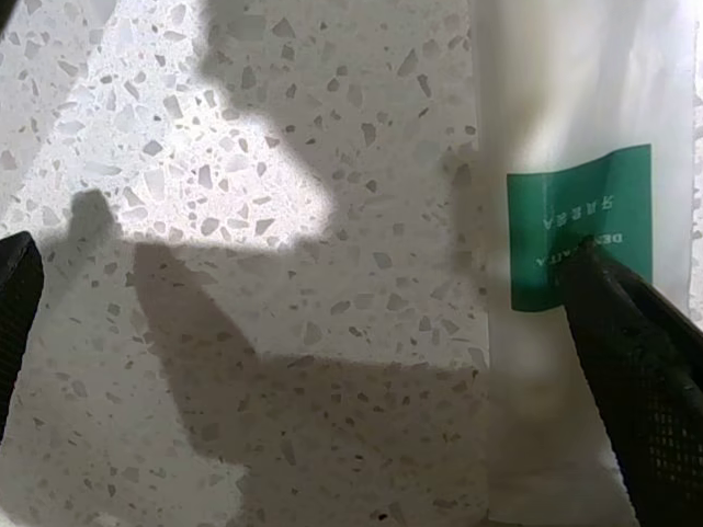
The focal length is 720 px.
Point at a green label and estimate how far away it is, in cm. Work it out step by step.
Position in the image: (581, 202)
Endpoints: (511, 231), (651, 225)
Span in pixels = √((651 − 511)² + (231 − 225)²) = 140 px
True span ≈ 2.7 cm
Depth = focal length × true span / span in pixels = 720 × 2.7 / 140 = 13.9 cm
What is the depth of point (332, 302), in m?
0.16
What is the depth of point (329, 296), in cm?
15.9
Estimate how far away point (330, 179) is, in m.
0.15
